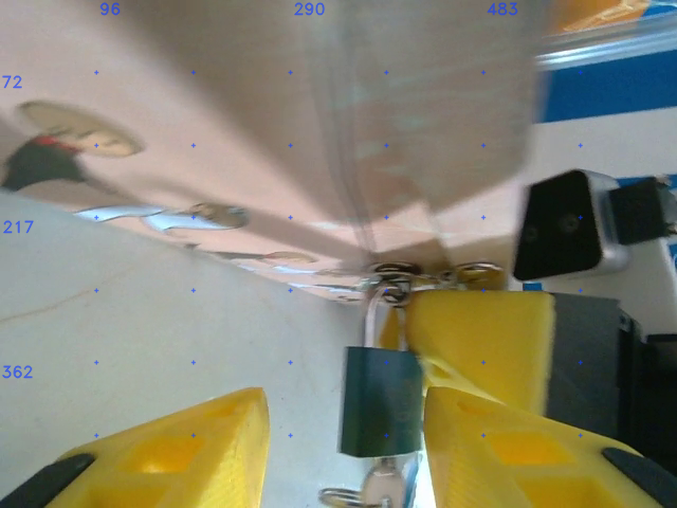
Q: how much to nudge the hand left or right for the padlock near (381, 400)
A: right 0.8 centimetres
